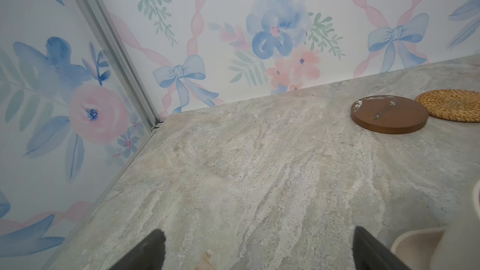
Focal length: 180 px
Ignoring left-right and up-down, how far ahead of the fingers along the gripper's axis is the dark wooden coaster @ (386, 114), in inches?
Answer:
Approx. 9 in
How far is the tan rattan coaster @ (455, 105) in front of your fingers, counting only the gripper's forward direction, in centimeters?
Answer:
Approx. 22 cm
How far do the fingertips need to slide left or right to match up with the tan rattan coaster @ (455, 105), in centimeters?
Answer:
Right 33 cm
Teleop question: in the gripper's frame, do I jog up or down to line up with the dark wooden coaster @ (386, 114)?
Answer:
Down
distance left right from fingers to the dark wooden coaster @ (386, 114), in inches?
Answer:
Right 9 in
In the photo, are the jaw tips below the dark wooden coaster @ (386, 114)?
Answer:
Yes
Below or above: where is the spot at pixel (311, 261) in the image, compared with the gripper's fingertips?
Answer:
Below
